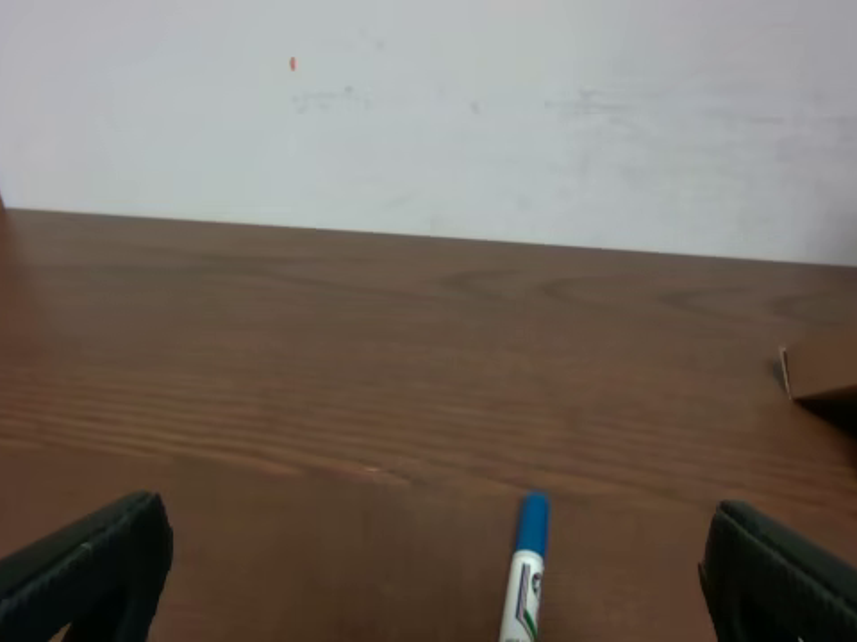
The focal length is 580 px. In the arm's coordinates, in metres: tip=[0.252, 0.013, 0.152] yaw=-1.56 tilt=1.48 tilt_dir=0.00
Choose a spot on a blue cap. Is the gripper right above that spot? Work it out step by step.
Blue cap: pixel (534, 507)
Going straight down, the gripper lands: below the picture
Error right in the picture ≈ 0.059 m
Error up in the picture ≈ 0.146 m
Picture right, in the arm's axes = (cos(yaw), sin(yaw)) = (cos(-1.56), sin(-1.56)) = (0.011, -1.000)
Picture up, in the arm's axes = (-sin(yaw), cos(yaw)) = (1.000, 0.011)
Move = error right × picture right + error up × picture up = 0.059 × (0.011, -1.000) + 0.146 × (1.000, 0.011) = (0.147, -0.057) m
Goal = tip + move = (0.252, 0.013) + (0.147, -0.057) = (0.399, -0.044) m
Length of the move = √(0.147² + (-0.057)²) = 0.158 m
Lined up (within 0.02 m)? 0.158 ≥ 0.02, so no
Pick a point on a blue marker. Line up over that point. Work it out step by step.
Blue marker: pixel (527, 562)
Going straight down, the gripper lands: below the picture
Error right in the picture ≈ 0.049 m
Error up in the picture ≈ 0.107 m
Picture right, in the arm's axes = (cos(yaw), sin(yaw)) = (cos(-1.56), sin(-1.56)) = (0.011, -1.000)
Picture up, in the arm's axes = (-sin(yaw), cos(yaw)) = (1.000, 0.011)
Move = error right × picture right + error up × picture up = 0.049 × (0.011, -1.000) + 0.107 × (1.000, 0.011) = (0.108, -0.048) m
Goal = tip + move = (0.252, 0.013) + (0.108, -0.048) = (0.360, -0.035) m
Length of the move = √(0.108² + (-0.048)²) = 0.118 m
Lined up already (within 0.02 m)? 0.118 ≥ 0.02, so no
